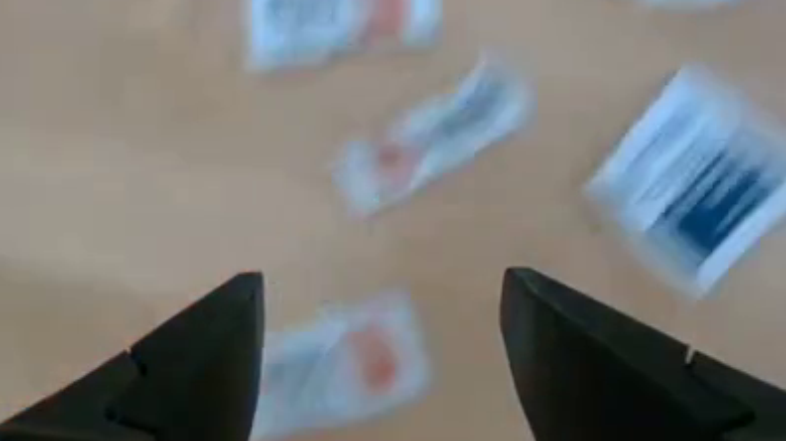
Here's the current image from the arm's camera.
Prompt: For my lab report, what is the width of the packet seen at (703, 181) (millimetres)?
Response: ~49 millimetres

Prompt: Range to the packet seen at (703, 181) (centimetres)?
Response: ~19.3 centimetres

